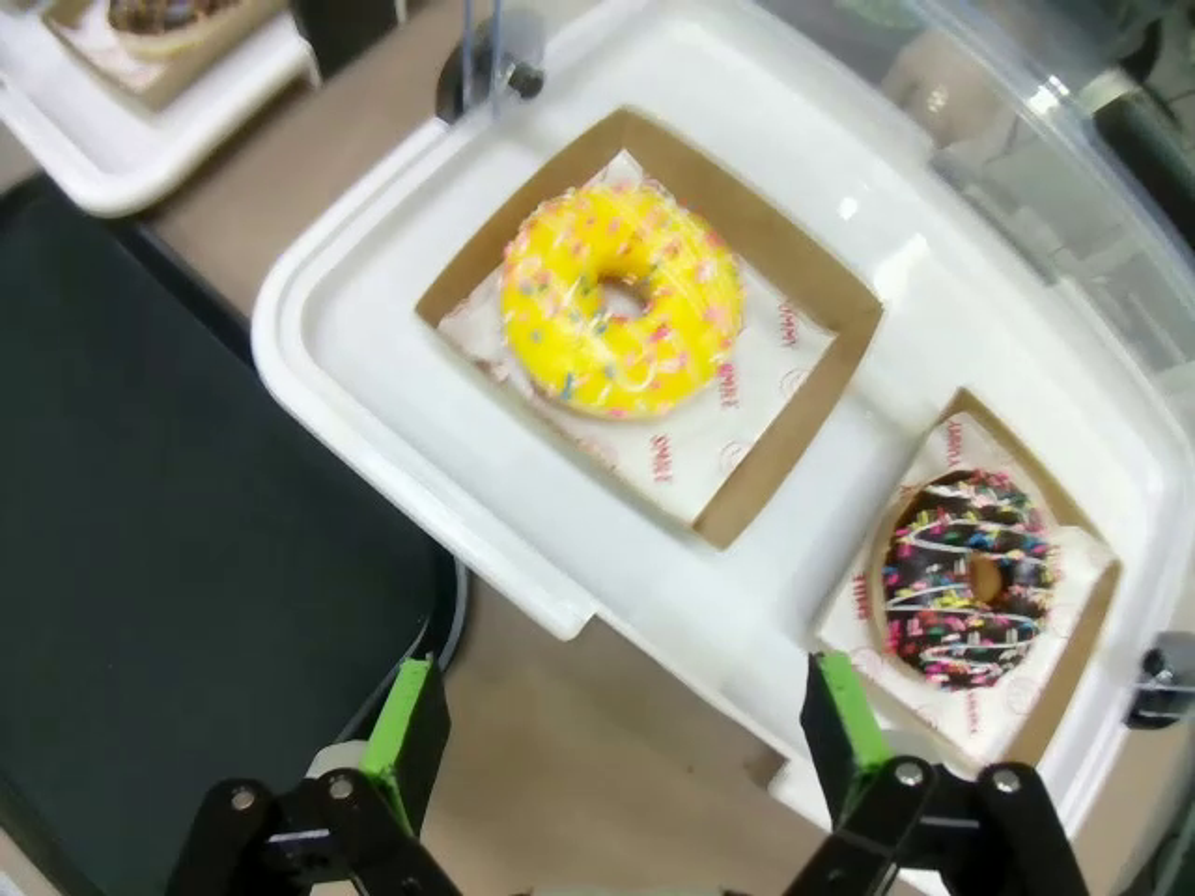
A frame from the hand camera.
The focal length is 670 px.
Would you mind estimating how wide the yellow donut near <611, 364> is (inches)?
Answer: I'd estimate 4 in.
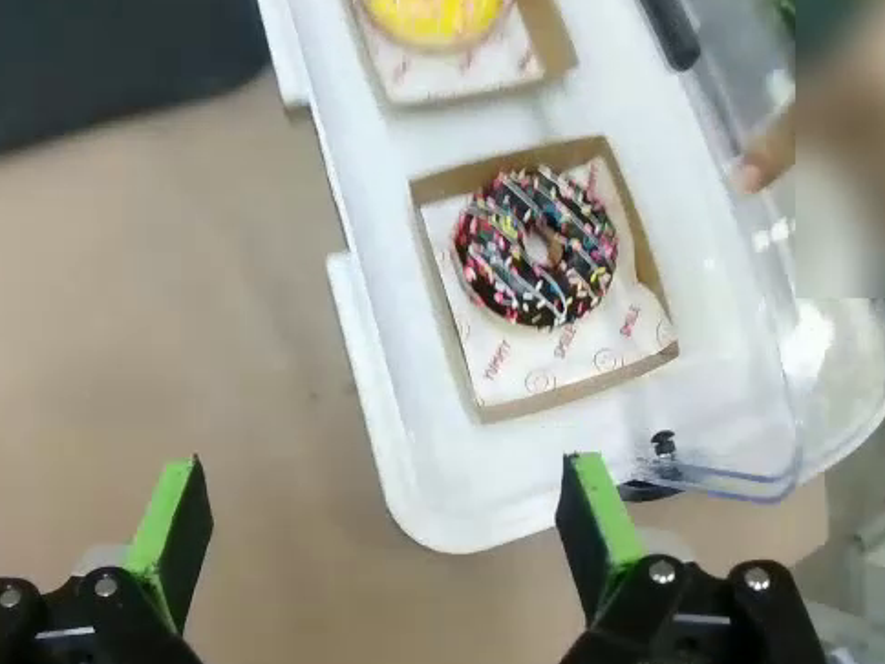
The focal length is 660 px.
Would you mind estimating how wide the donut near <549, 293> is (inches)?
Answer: I'd estimate 4 in.
